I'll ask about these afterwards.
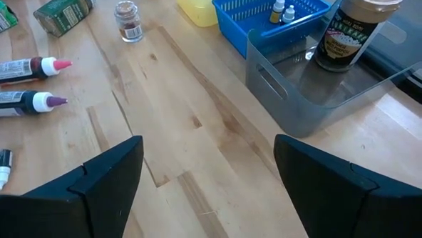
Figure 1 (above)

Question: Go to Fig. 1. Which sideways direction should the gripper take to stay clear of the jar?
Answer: right

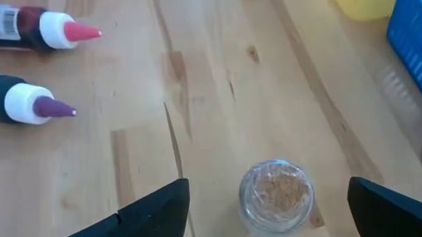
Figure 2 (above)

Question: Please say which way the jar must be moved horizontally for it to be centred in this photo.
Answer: left

